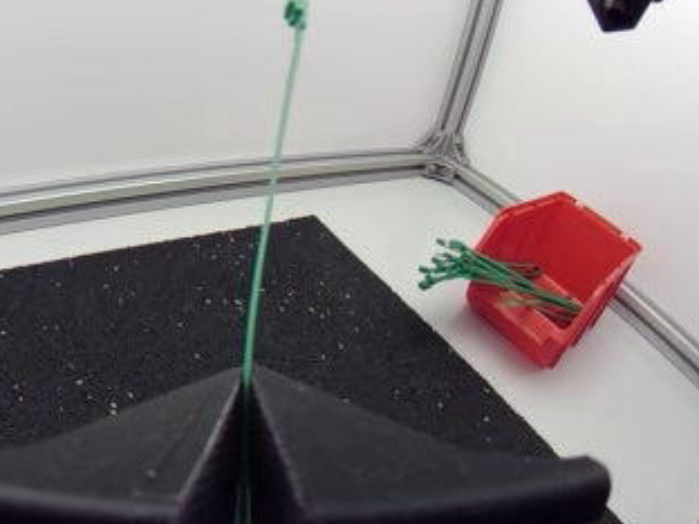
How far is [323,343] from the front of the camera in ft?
1.503

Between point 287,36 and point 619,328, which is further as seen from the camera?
point 619,328

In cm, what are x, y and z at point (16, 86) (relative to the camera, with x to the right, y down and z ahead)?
(-33.9, -18.7, 42.4)

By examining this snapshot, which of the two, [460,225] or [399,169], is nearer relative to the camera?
[460,225]

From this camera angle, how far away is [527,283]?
1.875 ft

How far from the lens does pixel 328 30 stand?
0.647 m

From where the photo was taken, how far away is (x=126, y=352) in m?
0.377

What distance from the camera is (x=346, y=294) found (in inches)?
20.79

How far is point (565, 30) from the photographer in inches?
27.59

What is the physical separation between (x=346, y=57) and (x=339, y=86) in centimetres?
4.5

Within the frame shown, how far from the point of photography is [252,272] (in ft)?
1.685

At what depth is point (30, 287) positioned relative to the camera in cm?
39.4

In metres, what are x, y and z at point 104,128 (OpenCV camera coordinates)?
(-0.279, -0.156, 0.523)

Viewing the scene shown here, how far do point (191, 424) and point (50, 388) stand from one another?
1.090ft

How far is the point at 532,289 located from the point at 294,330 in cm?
28.5

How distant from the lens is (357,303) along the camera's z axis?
52.2cm

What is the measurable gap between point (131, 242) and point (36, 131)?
169mm

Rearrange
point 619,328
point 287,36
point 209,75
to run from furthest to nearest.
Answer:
1. point 619,328
2. point 287,36
3. point 209,75

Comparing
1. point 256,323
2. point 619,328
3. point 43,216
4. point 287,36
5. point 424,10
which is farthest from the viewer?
point 424,10

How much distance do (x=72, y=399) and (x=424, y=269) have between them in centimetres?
31.7

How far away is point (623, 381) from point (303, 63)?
0.591 metres

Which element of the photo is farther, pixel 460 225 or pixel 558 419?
pixel 460 225

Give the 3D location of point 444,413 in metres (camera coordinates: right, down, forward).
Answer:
(0.087, 0.131, 0.429)
